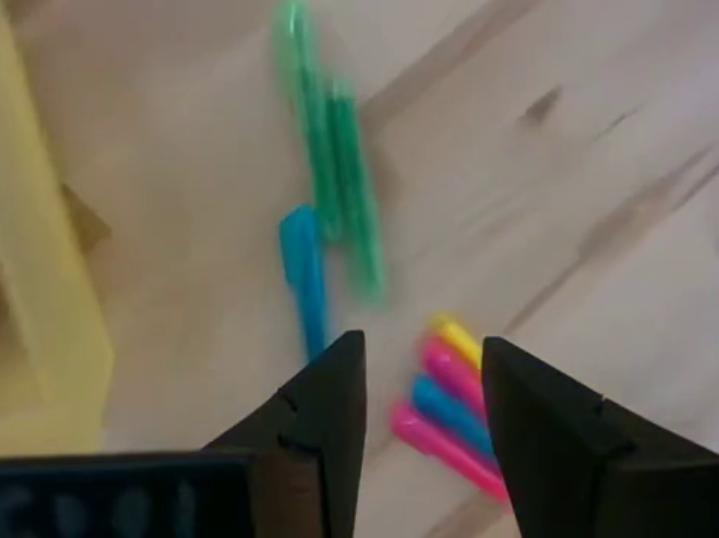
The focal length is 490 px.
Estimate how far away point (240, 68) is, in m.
0.174
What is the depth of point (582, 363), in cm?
24.2
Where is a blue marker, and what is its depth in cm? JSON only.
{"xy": [299, 226], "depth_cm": 19.0}
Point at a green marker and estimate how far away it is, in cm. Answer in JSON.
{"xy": [367, 253], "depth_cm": 20.0}
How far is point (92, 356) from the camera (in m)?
0.179
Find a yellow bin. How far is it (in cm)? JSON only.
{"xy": [17, 407], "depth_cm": 17.9}
